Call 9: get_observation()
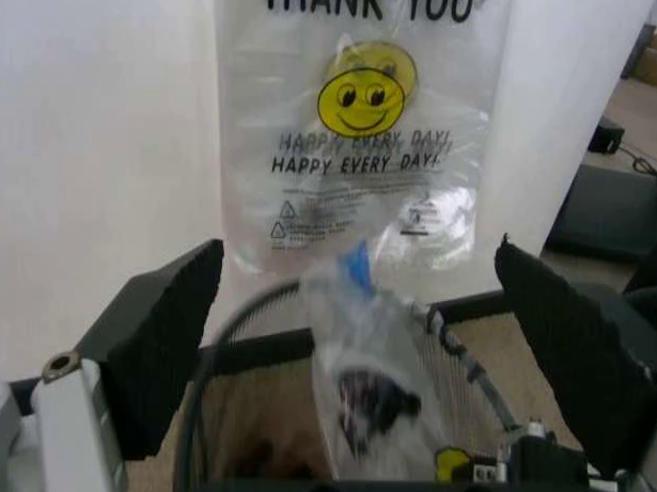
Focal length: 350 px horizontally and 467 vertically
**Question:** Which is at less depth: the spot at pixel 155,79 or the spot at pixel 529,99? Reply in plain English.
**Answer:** Out of the spot at pixel 155,79 and the spot at pixel 529,99, closest to the camera is the spot at pixel 155,79.

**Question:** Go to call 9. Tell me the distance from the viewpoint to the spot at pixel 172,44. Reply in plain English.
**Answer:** The camera's distance to the spot at pixel 172,44 comes out to 353 millimetres.

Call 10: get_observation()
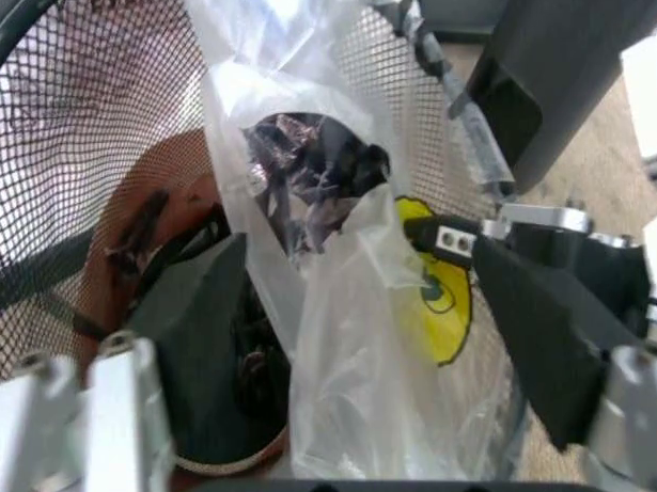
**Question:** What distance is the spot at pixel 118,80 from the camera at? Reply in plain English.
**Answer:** The camera is separated from the spot at pixel 118,80 by 323 millimetres.

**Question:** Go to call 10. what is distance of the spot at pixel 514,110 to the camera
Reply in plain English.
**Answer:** The spot at pixel 514,110 lies at roughly 668 millimetres from the camera.

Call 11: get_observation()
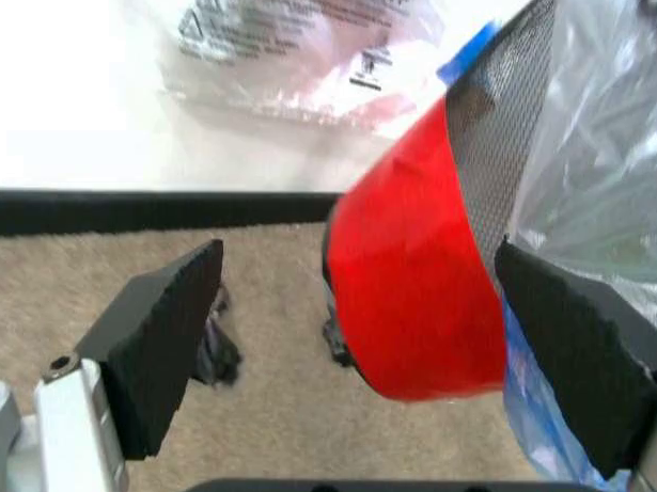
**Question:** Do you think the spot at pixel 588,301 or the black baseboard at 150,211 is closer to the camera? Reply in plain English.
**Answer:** Looking at the spot at pixel 588,301 and the black baseboard at 150,211, the camera sits closer to the spot at pixel 588,301.

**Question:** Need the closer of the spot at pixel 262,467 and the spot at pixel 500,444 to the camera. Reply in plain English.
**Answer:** Looking at the spot at pixel 262,467 and the spot at pixel 500,444, the camera sits closer to the spot at pixel 262,467.

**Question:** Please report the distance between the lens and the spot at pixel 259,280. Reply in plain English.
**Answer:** The spot at pixel 259,280 sits 503 millimetres from the camera.

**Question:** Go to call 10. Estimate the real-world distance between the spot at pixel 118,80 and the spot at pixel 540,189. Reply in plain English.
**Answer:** Measured point to point, the spot at pixel 118,80 and the spot at pixel 540,189 are 827 millimetres apart.

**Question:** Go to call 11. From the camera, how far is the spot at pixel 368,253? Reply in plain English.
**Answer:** The spot at pixel 368,253 appears at a camera distance of 273 millimetres.

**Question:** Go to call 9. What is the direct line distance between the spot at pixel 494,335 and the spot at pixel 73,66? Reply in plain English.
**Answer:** Measured in 3D, the distance from the spot at pixel 494,335 to the spot at pixel 73,66 is 767 millimetres.

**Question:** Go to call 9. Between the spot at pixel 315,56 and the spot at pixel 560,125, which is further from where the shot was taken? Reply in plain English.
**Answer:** Of the two, the spot at pixel 560,125 and the spot at pixel 315,56, the farther is the spot at pixel 560,125.

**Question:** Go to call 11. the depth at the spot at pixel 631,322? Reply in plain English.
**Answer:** The spot at pixel 631,322 sits 80 millimetres from the camera.

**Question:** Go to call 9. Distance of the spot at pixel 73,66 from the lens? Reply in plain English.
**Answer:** The range from the camera to the spot at pixel 73,66 is 334 millimetres.

